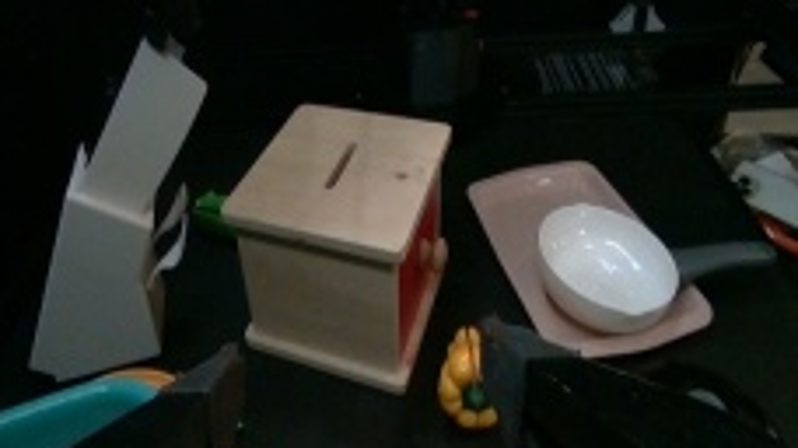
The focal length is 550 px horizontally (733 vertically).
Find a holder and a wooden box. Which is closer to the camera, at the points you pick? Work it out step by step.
Holder: at (103, 288), depth ≈ 39.2 cm
Wooden box: at (341, 239), depth ≈ 35.2 cm
Comparison: 35.2 < 39.2
Closer to the camera: wooden box
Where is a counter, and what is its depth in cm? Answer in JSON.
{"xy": [491, 138], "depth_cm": 61.1}
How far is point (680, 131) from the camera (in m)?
0.591
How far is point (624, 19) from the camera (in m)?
0.691
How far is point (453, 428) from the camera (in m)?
0.377
